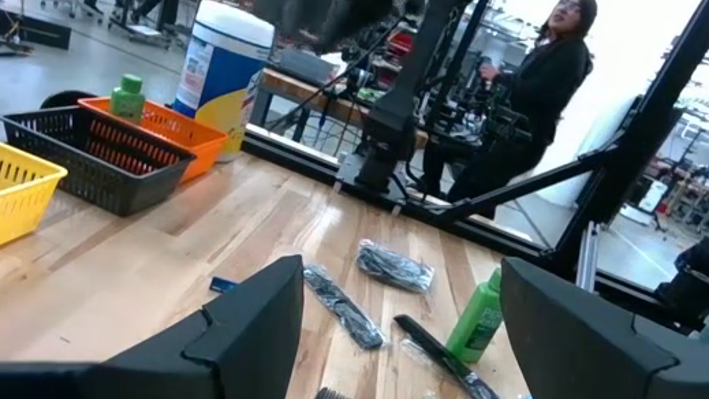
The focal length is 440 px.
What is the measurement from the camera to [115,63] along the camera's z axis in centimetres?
384.0

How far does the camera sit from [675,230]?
11.941 feet

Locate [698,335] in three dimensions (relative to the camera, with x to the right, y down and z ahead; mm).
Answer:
(643, 254, 803)

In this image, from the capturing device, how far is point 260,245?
1.624 feet

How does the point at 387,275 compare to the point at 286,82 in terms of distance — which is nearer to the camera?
the point at 387,275

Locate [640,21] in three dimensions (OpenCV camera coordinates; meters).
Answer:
(2.384, -1.487, 3.646)

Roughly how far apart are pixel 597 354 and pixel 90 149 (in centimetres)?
59.6

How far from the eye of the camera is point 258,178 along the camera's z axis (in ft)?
2.232

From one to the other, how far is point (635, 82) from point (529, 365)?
446.8cm

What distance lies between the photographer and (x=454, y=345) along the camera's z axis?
43.2cm

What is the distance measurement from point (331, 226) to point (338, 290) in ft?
0.538

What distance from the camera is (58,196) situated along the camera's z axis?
1.432 ft

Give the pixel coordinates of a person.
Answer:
(544, 73)

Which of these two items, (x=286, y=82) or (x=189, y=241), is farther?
(x=286, y=82)

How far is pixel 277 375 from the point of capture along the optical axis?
86 millimetres

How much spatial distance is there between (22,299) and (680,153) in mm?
4455

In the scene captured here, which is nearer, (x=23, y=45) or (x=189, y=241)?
(x=189, y=241)

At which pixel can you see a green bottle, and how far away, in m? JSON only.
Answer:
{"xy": [127, 93], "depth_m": 0.538}

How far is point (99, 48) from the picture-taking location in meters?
4.074
